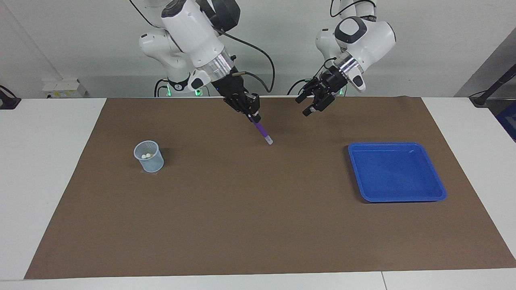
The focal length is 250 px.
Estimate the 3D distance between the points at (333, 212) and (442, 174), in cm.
50.1
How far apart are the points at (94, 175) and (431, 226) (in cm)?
127.4
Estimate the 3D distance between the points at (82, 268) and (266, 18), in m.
1.54
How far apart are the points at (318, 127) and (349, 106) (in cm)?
21.6
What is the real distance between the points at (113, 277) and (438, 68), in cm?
242.0
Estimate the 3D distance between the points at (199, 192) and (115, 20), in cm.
129.8
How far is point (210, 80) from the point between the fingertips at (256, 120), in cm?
19.8
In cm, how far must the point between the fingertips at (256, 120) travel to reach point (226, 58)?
21.5
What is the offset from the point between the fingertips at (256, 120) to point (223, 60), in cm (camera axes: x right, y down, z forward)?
-7.5, -12.4, -16.1
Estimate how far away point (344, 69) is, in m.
0.73
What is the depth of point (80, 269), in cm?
78.2
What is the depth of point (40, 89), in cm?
188.3
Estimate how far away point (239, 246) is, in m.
0.83
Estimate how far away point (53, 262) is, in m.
0.79
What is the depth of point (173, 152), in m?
1.04
